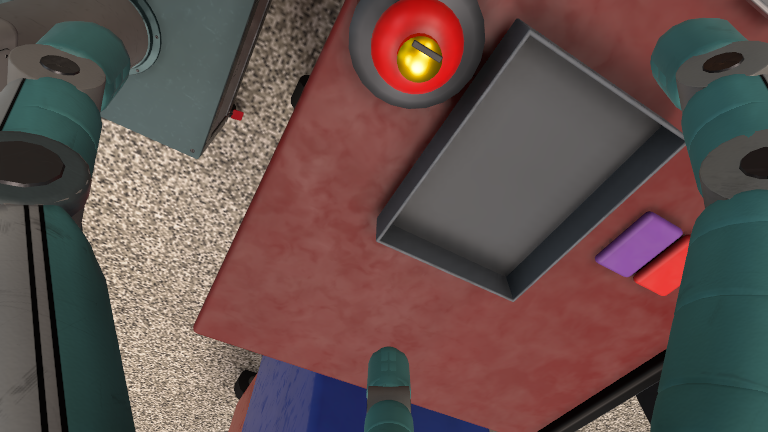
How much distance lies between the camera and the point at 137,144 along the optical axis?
1405mm

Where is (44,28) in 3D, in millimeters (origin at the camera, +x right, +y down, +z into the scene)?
(-520, -287, 652)

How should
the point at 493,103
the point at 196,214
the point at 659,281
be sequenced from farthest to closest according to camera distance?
the point at 196,214, the point at 659,281, the point at 493,103

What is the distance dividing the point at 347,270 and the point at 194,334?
1708 millimetres

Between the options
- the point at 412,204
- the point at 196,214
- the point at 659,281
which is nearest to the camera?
the point at 412,204

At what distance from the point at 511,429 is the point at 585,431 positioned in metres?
2.08

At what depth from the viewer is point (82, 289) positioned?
0.07m

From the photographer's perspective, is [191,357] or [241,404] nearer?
[241,404]

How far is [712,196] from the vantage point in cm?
8.1

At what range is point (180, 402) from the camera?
7.632 feet

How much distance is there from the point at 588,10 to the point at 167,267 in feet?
5.79

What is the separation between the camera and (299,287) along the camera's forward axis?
0.59 m

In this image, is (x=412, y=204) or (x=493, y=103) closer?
(x=493, y=103)

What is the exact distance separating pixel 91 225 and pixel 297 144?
5.028 ft

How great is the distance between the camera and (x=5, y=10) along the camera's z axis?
0.63 m

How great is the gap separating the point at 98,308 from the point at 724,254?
10.4cm

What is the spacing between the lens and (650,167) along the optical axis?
43.0 cm

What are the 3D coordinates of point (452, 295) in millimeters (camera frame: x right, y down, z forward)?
(96, 111, 596)

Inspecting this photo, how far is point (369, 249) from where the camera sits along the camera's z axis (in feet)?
1.79

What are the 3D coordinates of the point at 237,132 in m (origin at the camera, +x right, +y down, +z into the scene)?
(-0.473, -0.270, 1.376)

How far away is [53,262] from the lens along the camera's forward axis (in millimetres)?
70

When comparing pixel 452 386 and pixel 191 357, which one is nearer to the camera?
pixel 452 386

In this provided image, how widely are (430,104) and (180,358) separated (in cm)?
214.1
